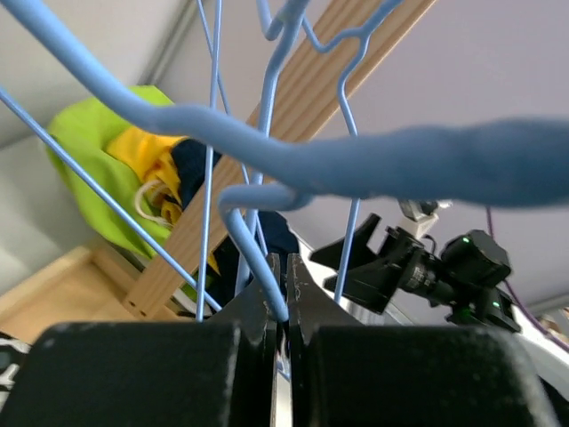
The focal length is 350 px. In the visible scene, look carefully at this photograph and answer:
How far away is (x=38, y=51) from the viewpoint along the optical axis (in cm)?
45.1

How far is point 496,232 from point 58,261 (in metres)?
0.844

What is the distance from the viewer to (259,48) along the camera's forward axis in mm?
706

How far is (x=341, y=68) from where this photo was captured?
23.1 centimetres

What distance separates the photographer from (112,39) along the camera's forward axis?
575mm

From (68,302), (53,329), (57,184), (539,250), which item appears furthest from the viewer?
(539,250)

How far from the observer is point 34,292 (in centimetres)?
42.7

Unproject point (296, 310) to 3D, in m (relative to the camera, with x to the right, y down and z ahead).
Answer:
(0.002, 0.023, 0.083)

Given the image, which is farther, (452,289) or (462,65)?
(462,65)

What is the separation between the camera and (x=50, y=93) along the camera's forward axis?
53.1 centimetres

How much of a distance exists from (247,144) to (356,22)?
19.7 cm

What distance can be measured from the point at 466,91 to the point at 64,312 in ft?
2.464

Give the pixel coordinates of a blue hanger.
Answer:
[253,249]

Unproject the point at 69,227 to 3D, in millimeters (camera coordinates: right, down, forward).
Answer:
(-336, 21, 528)

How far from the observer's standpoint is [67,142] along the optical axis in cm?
42.4

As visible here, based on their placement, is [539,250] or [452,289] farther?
[539,250]

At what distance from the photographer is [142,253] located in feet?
1.502

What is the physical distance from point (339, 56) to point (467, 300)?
1.301ft
